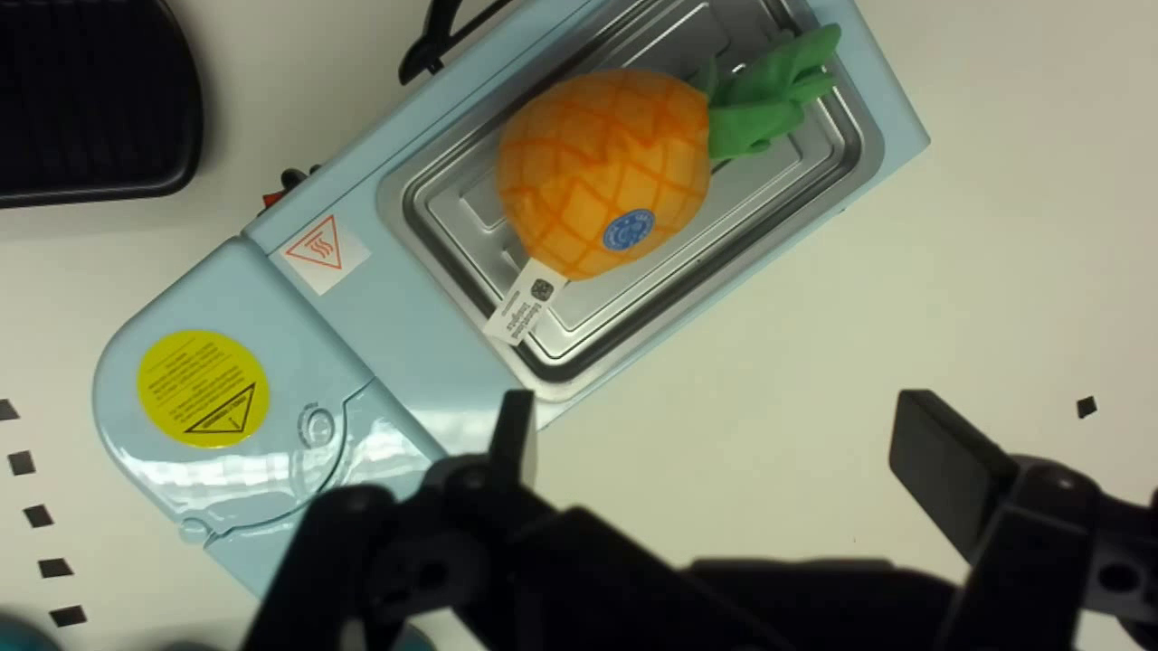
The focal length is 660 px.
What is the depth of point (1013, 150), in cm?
55.7
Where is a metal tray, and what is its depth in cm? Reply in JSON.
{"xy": [561, 390], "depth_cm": 35.9}
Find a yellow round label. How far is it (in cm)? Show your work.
Location: (204, 390)
Opposite edges: (137, 389), (268, 389)
Size in pixels = 268 - 137 = 131 px
True size ≈ 6.4 cm
Distance from the camera = focal length × true size / size in pixels = 660 × 6.4 / 131 = 32.2 cm
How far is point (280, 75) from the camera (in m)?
0.492
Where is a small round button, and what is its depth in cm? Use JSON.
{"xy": [316, 428], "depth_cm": 34.8}
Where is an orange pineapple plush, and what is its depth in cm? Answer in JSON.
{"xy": [606, 176], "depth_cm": 25.8}
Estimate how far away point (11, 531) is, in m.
0.567
